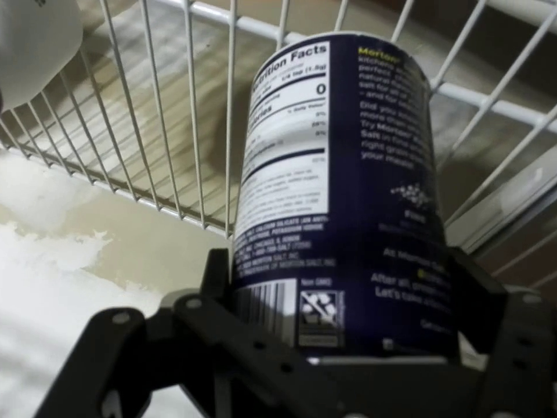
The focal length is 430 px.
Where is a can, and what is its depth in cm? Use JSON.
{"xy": [342, 285], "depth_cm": 12.1}
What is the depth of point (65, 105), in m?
0.350
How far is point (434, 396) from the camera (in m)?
0.085
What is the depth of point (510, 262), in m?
0.277
